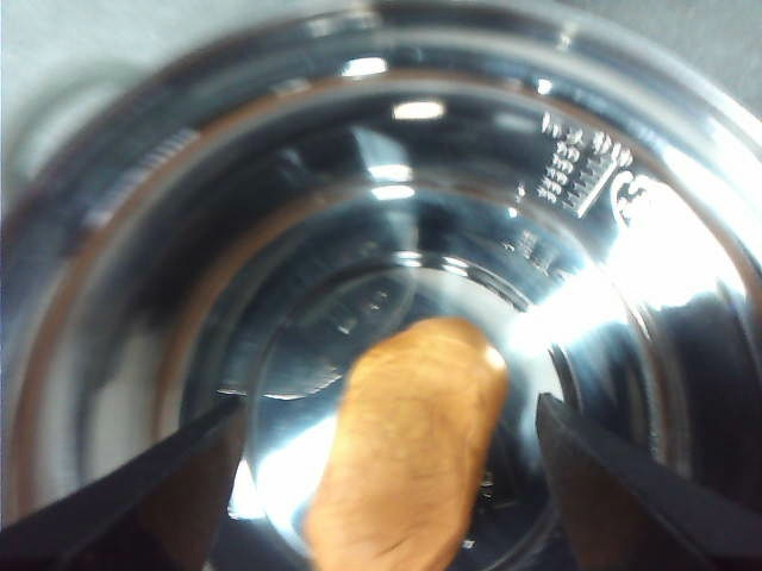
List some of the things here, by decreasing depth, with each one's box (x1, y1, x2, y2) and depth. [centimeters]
1. shiny metal bowl: [2, 2, 762, 571]; 22.8 cm
2. orange potato-shaped object: [305, 318, 507, 571]; 15.2 cm

